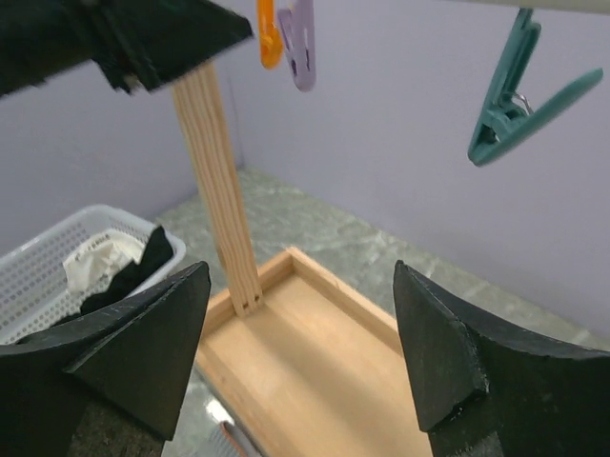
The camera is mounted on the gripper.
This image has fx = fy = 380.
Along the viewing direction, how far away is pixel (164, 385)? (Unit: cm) 10.6 centimetres
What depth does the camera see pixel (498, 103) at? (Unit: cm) 14.7 centimetres
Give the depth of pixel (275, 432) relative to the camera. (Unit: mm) 464 millimetres
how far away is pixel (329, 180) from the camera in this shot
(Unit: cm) 78.8 centimetres
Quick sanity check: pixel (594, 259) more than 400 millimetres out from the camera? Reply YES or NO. YES
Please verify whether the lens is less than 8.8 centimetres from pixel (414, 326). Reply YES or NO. NO
